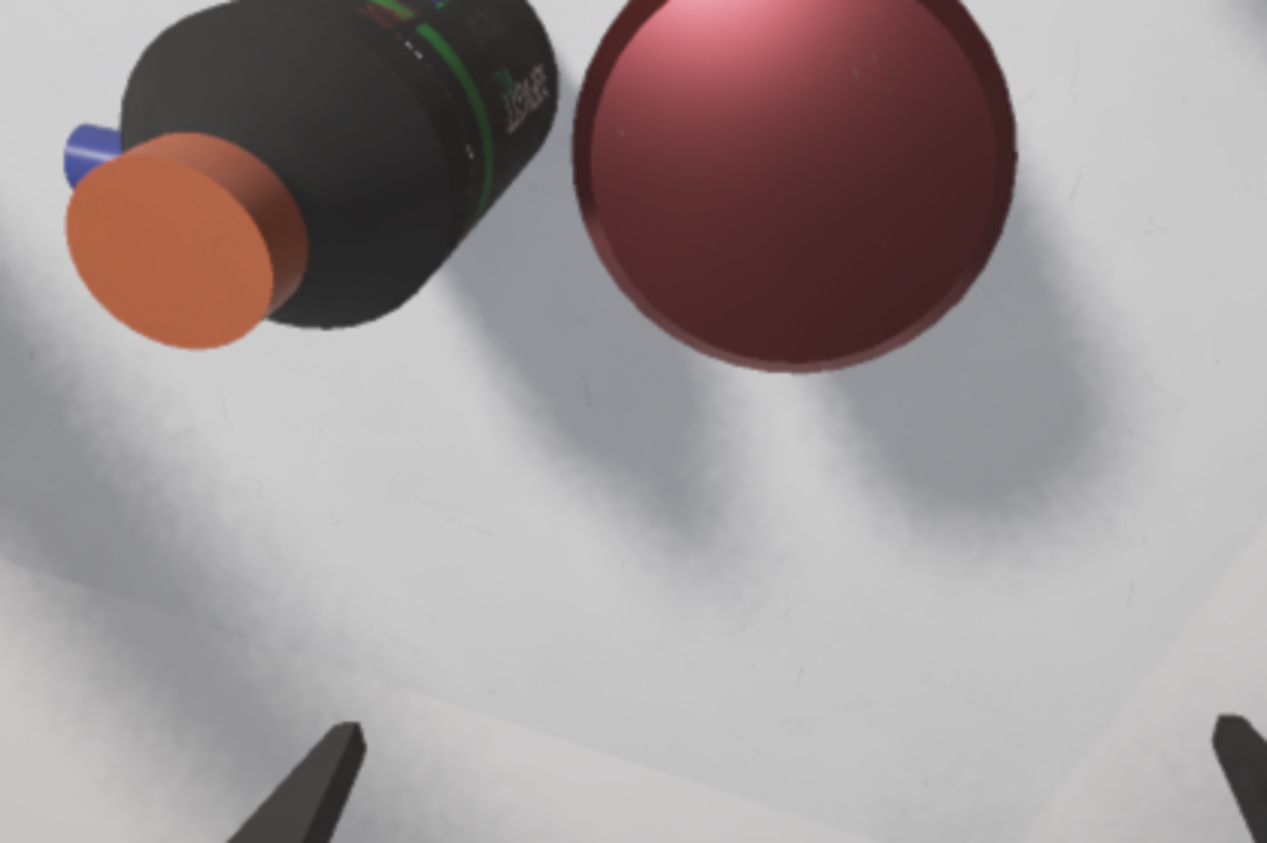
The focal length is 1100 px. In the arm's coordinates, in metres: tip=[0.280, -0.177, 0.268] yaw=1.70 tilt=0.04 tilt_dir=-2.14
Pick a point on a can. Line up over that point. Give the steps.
Can: at (795, 144)
Spot straight below the gripper: (807, 202)
Error right in the picture ≈ 0.000 m
Error up in the picture ≈ 0.043 m
Picture right, in the arm's axes = (cos(yaw), sin(yaw)) = (cos(1.70), sin(1.70)) = (-0.129, 0.992)
Picture up, in the arm's axes = (-sin(yaw), cos(yaw)) = (-0.992, -0.129)
Move = error right * picture right + error up * picture up = 0.000 * (-0.129, 0.992) + 0.043 * (-0.992, -0.129) = (-0.043, -0.006) m
Target = tip + move = (0.280, -0.177) + (-0.043, -0.006) = (0.237, -0.183) m
Length of the move = sqrt((-0.043)^2 + (-0.006)^2) = 0.043 m
Already lined up (within 0.02 m)? 0.043 >= 0.02, so no
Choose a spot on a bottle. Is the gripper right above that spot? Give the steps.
Bottle: at (313, 150)
Spot straight below the gripper: (807, 202)
Error right in the picture ≈ -0.077 m
Error up in the picture ≈ 0.043 m
Picture right, in the arm's axes = (cos(yaw), sin(yaw)) = (cos(1.70), sin(1.70)) = (-0.129, 0.992)
Picture up, in the arm's axes = (-sin(yaw), cos(yaw)) = (-0.992, -0.129)
Move = error right * picture right + error up * picture up = -0.077 * (-0.129, 0.992) + 0.043 * (-0.992, -0.129) = (-0.033, -0.082) m
Target = tip + move = (0.280, -0.177) + (-0.033, -0.082) = (0.247, -0.259) m
Length of the move = sqrt((-0.033)^2 + (-0.082)^2) = 0.088 m
Lined up (within 0.02 m)? 0.088 >= 0.02, so no
